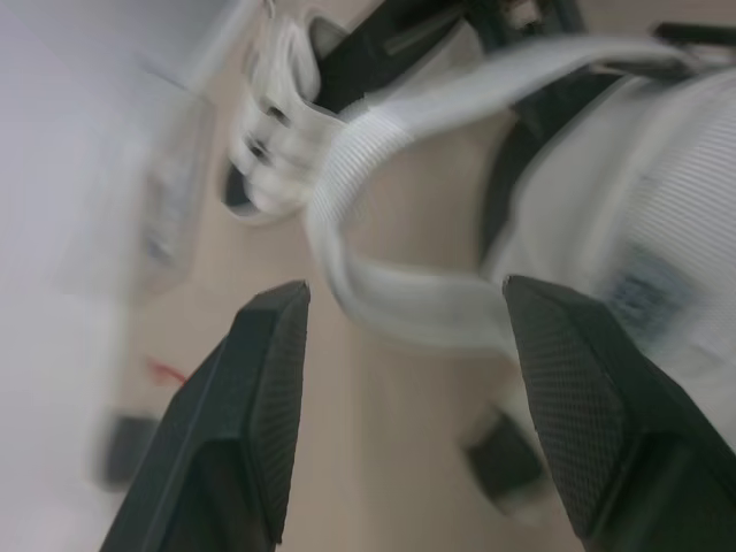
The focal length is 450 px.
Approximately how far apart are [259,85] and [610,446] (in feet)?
0.93

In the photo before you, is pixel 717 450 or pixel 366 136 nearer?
pixel 717 450

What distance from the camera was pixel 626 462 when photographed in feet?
0.20

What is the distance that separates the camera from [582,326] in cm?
7.2

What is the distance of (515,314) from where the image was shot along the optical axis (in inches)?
3.85

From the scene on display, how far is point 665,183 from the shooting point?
92 millimetres

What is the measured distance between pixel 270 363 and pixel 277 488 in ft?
0.07

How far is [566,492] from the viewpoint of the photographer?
0.243 ft

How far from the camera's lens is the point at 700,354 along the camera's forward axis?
84 mm

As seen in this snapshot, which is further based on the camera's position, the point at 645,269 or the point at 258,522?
the point at 645,269

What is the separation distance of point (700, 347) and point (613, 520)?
4.0 centimetres

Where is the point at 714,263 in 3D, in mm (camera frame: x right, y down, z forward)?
(63, -2, 82)

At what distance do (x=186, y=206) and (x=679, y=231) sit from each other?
48.4 cm

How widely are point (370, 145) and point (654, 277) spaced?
64mm

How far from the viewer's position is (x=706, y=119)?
0.09 m

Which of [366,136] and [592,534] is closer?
[592,534]

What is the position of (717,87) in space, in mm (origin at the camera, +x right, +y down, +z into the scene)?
(70, -38, 92)

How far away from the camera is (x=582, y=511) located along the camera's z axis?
0.227 feet

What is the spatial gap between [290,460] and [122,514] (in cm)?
2.8

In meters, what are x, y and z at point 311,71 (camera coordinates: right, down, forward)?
(-0.036, -0.123, 0.279)

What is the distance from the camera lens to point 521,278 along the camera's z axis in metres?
0.10
